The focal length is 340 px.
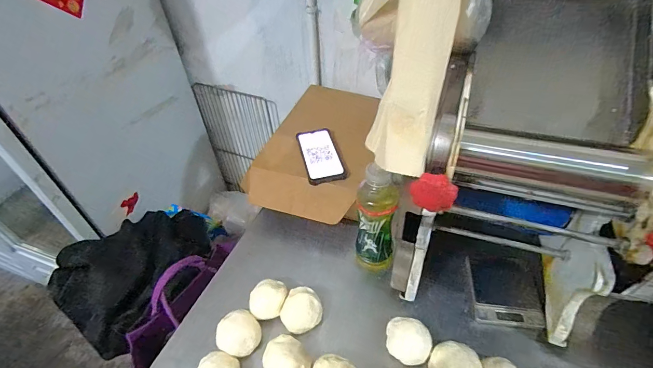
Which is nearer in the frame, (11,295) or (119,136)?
(119,136)

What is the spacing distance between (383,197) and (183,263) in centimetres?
49.6

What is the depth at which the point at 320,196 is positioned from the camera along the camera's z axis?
683 millimetres

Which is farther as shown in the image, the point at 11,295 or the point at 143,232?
the point at 11,295

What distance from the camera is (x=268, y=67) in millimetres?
1036

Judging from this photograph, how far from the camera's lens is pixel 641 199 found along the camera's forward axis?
339 mm

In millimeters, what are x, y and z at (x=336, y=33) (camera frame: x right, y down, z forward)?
(26, -392, 894)

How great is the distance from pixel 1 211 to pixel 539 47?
2420 mm

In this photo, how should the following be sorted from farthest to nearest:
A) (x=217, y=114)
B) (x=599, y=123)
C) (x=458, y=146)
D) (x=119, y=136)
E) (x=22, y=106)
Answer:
(x=217, y=114) > (x=119, y=136) > (x=22, y=106) > (x=599, y=123) > (x=458, y=146)

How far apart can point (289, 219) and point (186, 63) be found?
73.7 centimetres

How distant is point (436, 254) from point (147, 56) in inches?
37.78

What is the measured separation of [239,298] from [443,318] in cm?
35.5

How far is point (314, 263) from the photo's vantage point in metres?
0.671

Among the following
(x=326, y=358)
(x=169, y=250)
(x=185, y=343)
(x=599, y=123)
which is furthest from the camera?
(x=169, y=250)

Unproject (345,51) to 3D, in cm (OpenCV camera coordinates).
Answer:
(5.2, -35.4, 91.7)

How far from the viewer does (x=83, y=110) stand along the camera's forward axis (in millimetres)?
879

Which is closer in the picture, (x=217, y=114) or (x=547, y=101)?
(x=547, y=101)

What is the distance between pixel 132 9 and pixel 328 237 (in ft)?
2.693

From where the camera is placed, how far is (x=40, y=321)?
1568 mm

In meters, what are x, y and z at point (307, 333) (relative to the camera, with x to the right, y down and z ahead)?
(-0.031, 0.244, 0.561)

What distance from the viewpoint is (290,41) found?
95.4cm

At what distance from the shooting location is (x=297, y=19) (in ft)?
2.952

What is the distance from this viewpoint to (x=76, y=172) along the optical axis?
917 mm
